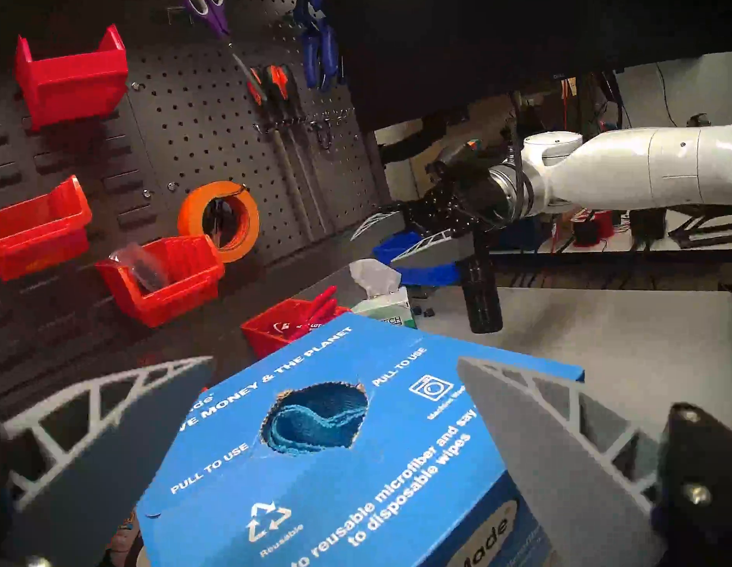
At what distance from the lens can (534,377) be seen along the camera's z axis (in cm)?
9.2

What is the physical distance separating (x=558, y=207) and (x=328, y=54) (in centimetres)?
43.6

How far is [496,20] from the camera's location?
1.583ft

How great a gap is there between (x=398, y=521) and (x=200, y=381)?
0.079 m

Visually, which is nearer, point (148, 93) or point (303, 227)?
point (148, 93)

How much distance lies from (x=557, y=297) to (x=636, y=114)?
1652 mm

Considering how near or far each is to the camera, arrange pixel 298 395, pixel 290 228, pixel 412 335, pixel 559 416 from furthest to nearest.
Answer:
1. pixel 290 228
2. pixel 412 335
3. pixel 298 395
4. pixel 559 416

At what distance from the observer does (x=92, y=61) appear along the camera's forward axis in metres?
0.311

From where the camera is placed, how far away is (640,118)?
171.4 centimetres

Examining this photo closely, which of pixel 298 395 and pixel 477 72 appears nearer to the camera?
pixel 298 395

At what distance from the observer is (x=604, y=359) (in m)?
0.521

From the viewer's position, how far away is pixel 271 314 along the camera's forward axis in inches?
23.08

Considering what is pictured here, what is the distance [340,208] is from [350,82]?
0.805ft

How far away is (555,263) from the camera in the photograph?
0.906 metres

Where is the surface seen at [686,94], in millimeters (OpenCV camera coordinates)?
(1552, -874, 1527)

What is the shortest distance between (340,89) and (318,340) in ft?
2.159

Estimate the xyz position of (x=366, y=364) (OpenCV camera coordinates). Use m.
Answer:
(0.001, 0.048, 0.219)

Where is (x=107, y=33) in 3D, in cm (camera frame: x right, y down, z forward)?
(-28.1, -27.4, 33.4)

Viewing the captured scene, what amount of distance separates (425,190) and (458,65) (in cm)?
61.4

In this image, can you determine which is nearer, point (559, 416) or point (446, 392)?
point (559, 416)

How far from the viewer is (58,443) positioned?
0.203 ft

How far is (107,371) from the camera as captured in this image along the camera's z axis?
0.451m

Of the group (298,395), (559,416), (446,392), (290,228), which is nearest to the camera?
(559,416)
